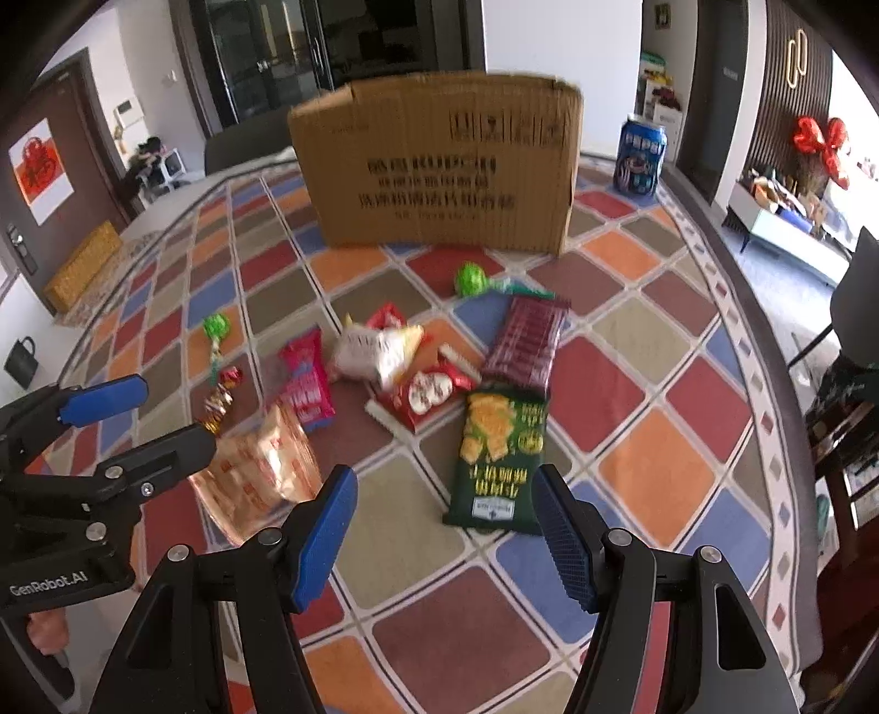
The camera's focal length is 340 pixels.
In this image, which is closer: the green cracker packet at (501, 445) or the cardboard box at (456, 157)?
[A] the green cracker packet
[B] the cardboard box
[A] the green cracker packet

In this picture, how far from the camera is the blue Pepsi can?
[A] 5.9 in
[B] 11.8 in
[B] 11.8 in

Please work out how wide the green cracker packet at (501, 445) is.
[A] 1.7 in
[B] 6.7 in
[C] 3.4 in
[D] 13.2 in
[A] 1.7 in

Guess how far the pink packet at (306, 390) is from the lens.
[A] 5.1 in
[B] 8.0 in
[B] 8.0 in

